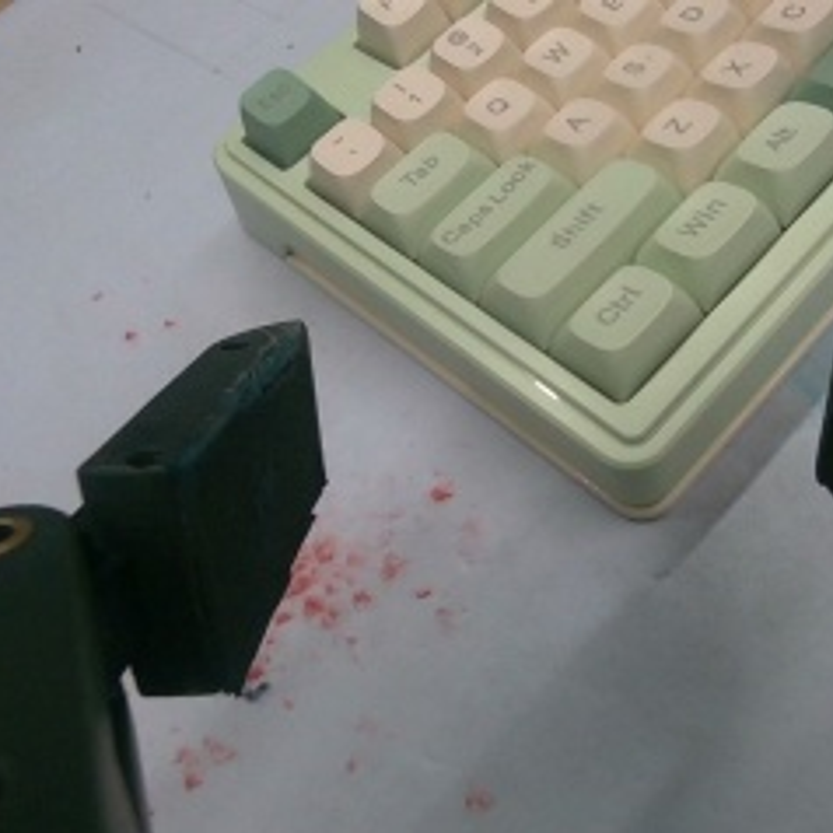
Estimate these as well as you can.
width of the Ctrl key at (638, 316) (cm)?
Roughly 2.2 centimetres.

In this image, which is closer: the green key at (288, 113) or the keyboard?
The keyboard.

